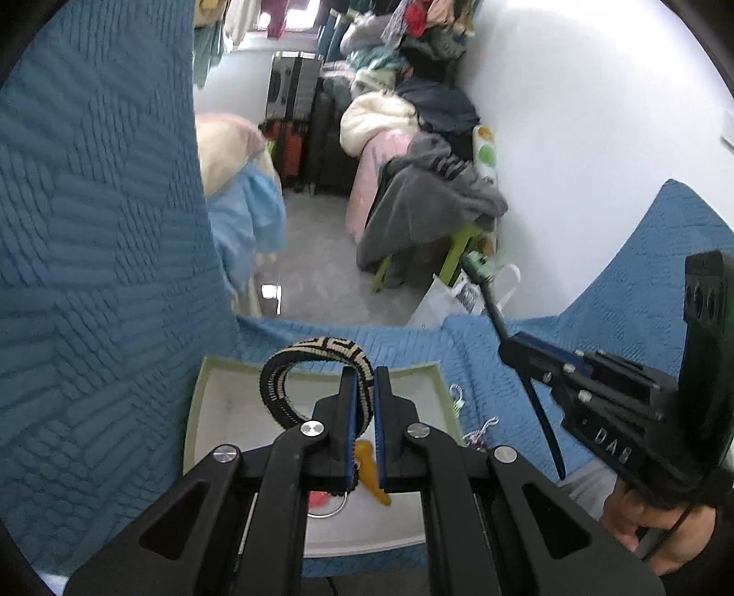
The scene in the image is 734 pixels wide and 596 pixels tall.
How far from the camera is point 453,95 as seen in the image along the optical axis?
98.4cm

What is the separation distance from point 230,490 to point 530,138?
1142 mm

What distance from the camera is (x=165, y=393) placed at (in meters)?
0.18

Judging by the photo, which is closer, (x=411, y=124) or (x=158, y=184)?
(x=158, y=184)

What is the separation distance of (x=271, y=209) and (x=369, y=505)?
1.922 ft

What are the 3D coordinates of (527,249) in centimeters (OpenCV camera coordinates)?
(56.0, -18.1, 83.5)

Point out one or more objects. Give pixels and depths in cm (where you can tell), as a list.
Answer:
- metal ring (324, 502)
- shallow pale green box (195, 413): 20.5 cm
- black-and-cream beaded bracelet (294, 367)
- blue quilt (115, 275)

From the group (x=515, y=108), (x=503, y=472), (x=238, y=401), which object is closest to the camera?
(x=503, y=472)

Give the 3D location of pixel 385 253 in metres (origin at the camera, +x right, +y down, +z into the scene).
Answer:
(0.077, -0.172, 0.984)

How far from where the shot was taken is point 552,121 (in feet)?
2.10

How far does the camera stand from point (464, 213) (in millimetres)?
725

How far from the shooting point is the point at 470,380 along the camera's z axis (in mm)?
409

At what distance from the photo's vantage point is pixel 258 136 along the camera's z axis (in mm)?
503

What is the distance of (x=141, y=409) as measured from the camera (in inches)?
5.56

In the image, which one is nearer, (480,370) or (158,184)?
(158,184)

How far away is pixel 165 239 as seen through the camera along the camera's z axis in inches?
7.36

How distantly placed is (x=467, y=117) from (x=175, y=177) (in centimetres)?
124.7

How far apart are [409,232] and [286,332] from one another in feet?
1.87
